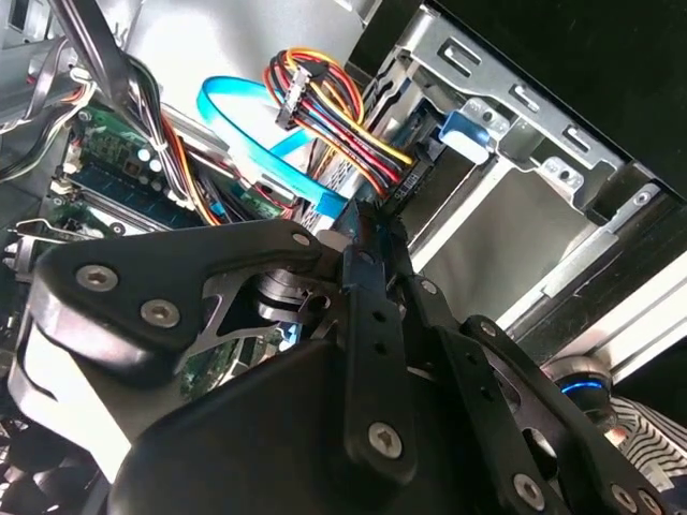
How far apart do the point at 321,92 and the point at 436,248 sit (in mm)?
72

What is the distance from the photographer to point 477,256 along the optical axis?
247 millimetres

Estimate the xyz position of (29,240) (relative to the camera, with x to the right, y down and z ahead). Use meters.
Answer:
(-0.220, -0.010, 0.297)

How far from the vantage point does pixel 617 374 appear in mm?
426

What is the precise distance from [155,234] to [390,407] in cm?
5.7

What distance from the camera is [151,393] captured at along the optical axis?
0.068 m

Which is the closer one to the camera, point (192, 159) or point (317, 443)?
point (317, 443)

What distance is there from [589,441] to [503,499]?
0.127 ft

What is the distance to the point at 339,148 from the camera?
0.151 meters

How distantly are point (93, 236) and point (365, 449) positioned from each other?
0.325 meters

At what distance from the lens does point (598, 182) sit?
0.458 feet

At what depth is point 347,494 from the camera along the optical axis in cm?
6.0

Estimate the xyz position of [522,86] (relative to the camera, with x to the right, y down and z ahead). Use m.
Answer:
(0.051, -0.048, 0.120)

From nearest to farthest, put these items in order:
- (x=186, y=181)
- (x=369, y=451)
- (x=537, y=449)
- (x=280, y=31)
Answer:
(x=369, y=451) < (x=537, y=449) < (x=186, y=181) < (x=280, y=31)

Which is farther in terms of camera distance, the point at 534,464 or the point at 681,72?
the point at 681,72

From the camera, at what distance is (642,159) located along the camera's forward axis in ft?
0.410

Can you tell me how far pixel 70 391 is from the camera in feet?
0.222

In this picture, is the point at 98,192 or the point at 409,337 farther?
the point at 98,192

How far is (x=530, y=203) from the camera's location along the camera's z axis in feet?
0.720

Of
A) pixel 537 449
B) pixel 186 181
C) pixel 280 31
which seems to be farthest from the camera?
pixel 280 31

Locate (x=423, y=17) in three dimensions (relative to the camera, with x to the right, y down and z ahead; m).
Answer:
(0.021, -0.062, 0.111)

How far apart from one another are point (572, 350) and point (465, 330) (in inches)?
13.95

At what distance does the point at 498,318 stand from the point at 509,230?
0.076 m
